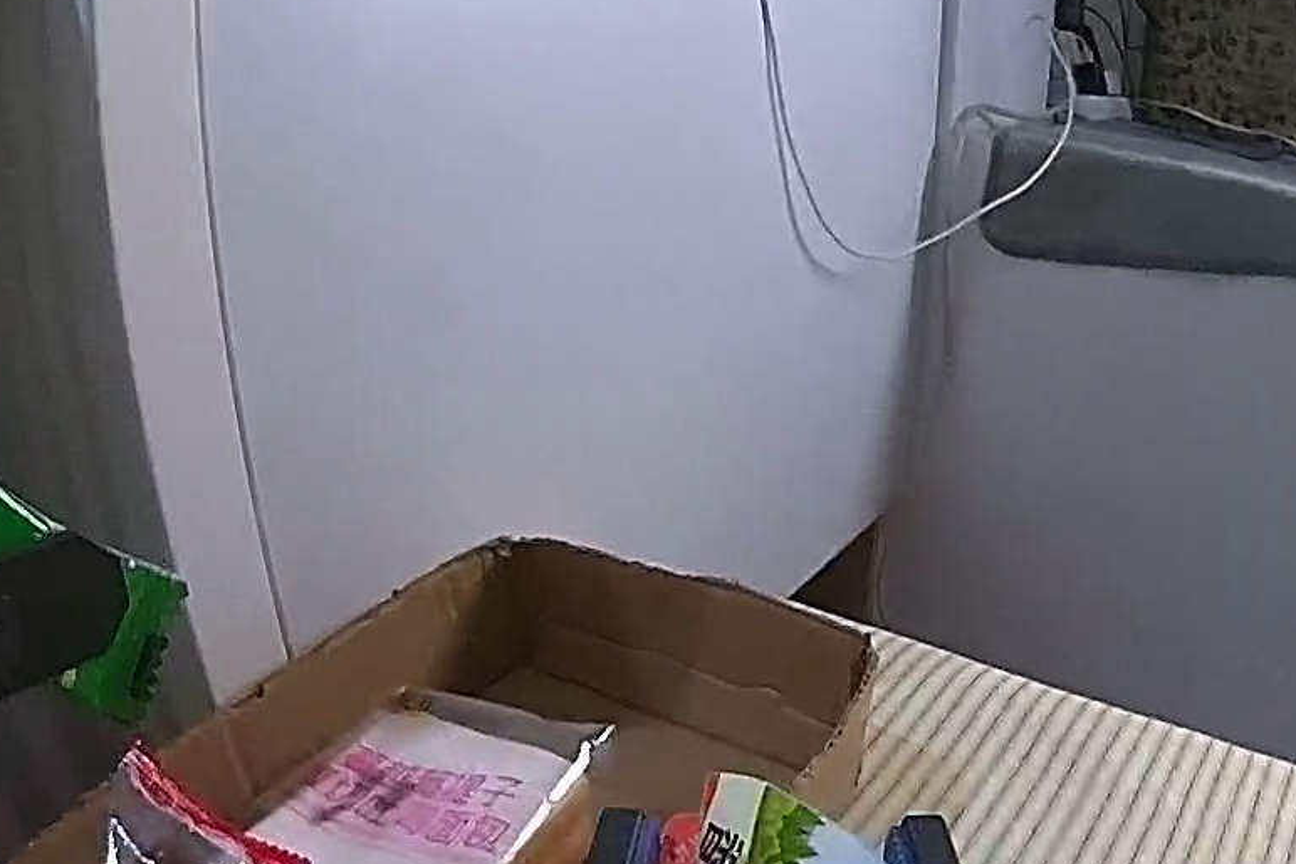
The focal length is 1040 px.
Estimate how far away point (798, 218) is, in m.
0.611
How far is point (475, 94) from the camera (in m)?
0.360
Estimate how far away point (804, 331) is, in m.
0.660
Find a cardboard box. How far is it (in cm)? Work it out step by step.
Pixel: (702, 673)
Edges: (259, 683), (870, 671)
Apparent span = sqrt((870 - 259)^2 + (683 - 671)^2) = 611 px
Actual span ≈ 20.7 cm
Distance from the camera = focal length * actual span / apparent span = 1040 * 20.7 / 611 = 35.2 cm
